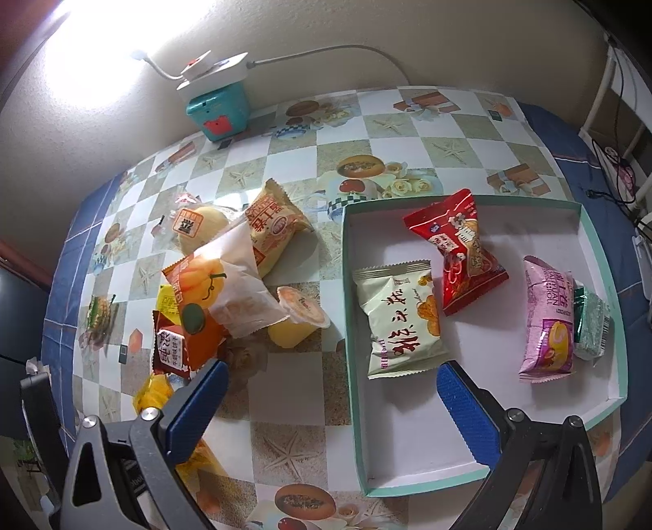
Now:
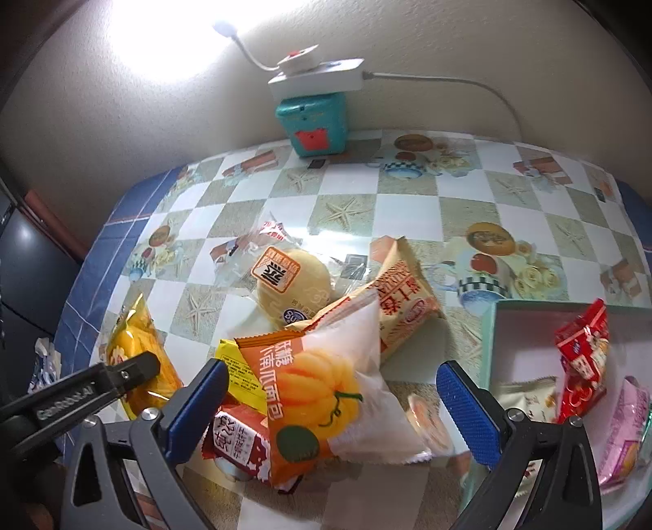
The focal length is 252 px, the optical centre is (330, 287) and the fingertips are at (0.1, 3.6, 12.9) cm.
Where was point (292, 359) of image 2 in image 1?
[188, 264]
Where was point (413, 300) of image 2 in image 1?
[276, 217]
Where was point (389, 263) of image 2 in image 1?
[258, 198]
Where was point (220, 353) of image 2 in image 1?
[161, 295]
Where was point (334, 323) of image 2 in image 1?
[215, 240]
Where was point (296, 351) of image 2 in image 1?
[190, 259]
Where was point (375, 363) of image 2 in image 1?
[247, 262]
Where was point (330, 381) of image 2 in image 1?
[207, 269]
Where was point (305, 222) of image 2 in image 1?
[215, 190]
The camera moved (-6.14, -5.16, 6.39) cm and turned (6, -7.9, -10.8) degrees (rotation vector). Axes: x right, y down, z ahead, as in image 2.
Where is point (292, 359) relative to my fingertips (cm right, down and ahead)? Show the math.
Match in image 1: (188, 264)
Lens distortion: too large to triangulate
Depth by eye ~ 11.6 cm
Right of the camera = (x - centre x) * depth / focal length = (292 - 330) * 11.6 / 252 = -1.7 cm
Down from the camera = (y - centre y) * depth / focal length = (359 - 287) * 11.6 / 252 = 3.3 cm
Offset = (right, down, depth) - fingertips = (-1.7, 3.3, 11.6) - (0.1, 3.6, 12.9) = (-1.8, -0.3, -1.3) cm
Between the fingers? yes
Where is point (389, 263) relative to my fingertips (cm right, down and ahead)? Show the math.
Match in image 1: (258, 198)
Lens distortion: too large to triangulate
Depth by eye ~ 16.6 cm
Right of the camera = (x - centre x) * depth / focal length = (389 - 330) * 16.6 / 252 = 3.9 cm
Down from the camera = (y - centre y) * depth / focal length = (263 - 287) * 16.6 / 252 = -1.6 cm
Offset = (right, down, depth) - fingertips = (3.9, -1.6, 16.6) - (0.1, 3.6, 12.9) = (3.8, -5.2, 3.7) cm
Between the fingers? no
